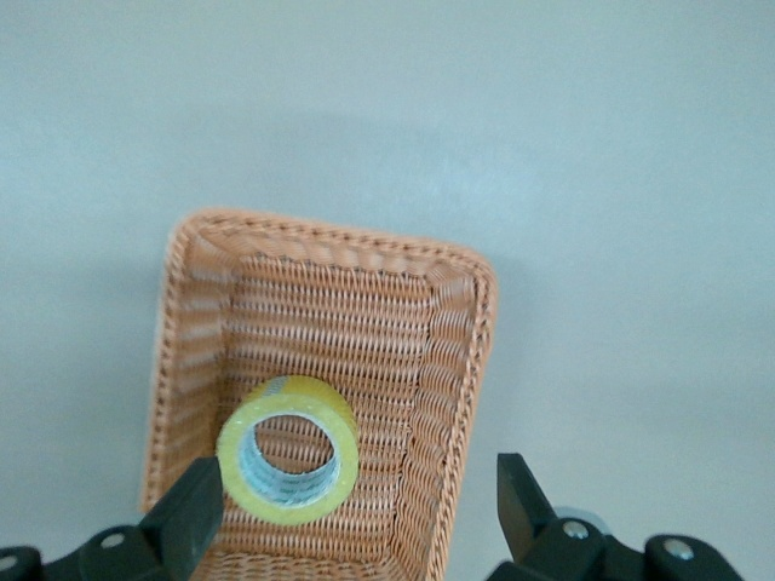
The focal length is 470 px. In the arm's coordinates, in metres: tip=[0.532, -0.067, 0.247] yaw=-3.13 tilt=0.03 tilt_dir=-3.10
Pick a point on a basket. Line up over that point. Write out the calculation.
Basket: at (449, 351)
Going straight down, the gripper lands at: (367, 331)
Offset right in the picture ~ 0.065 m
Offset up in the picture ~ -0.012 m
Picture right, in the arm's axes = (cos(yaw), sin(yaw)) = (cos(-3.13), sin(-3.13)) = (-1.000, -0.012)
Picture up, in the arm's axes = (-sin(yaw), cos(yaw)) = (0.012, -1.000)
Move = offset right * picture right + offset up * picture up = 0.065 * (-1.000, -0.012) + (-0.012) * (0.012, -1.000) = (-0.065, 0.011) m
Target = tip + move = (0.532, -0.067) + (-0.065, 0.011) = (0.467, -0.056) m
Distance to move = sqrt((-0.065)**2 + 0.011**2) = 0.066 m
Already lined up (within 0.02 m)? 0.066 >= 0.02, so no
